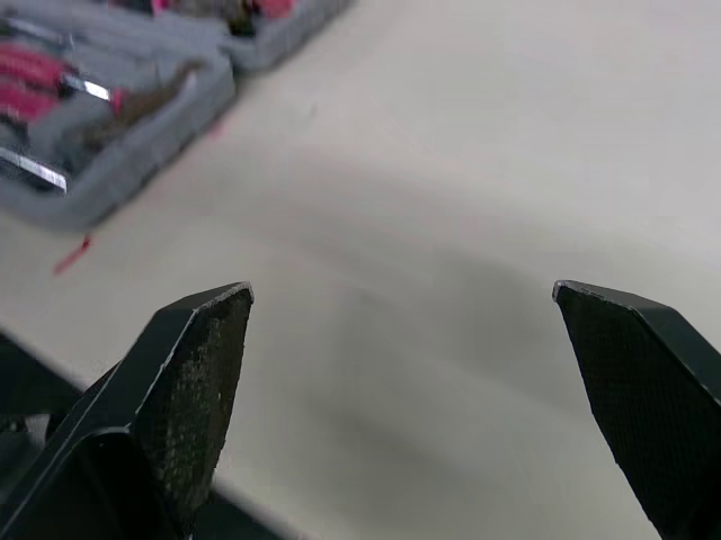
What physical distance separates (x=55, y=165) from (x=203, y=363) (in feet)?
0.565

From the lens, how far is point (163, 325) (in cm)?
6.8

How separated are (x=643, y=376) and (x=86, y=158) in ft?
0.705

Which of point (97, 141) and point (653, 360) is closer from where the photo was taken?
point (653, 360)

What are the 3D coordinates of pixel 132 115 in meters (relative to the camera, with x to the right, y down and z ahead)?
(-0.103, -0.069, 0.198)

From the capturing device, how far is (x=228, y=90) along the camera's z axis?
0.222 m

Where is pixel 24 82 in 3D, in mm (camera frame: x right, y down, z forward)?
(-173, -96, 226)

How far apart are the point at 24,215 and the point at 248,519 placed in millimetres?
151

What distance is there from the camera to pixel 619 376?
76 millimetres

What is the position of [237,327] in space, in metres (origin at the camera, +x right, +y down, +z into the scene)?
(-0.026, 0.012, 0.091)

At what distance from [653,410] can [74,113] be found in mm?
244

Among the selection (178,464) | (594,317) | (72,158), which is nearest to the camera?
(178,464)

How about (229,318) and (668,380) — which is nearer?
(668,380)

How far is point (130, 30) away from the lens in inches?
9.62

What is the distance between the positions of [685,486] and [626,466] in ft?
0.043

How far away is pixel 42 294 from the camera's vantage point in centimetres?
16.8

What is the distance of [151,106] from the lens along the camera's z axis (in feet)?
0.661

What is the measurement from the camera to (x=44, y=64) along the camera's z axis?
23.2cm

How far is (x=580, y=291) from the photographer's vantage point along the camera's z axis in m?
0.091

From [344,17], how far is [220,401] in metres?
0.253

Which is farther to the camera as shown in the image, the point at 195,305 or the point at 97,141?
the point at 97,141

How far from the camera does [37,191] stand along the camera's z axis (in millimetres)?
179

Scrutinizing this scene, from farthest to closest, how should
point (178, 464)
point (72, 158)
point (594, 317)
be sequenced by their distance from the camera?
point (72, 158) → point (594, 317) → point (178, 464)
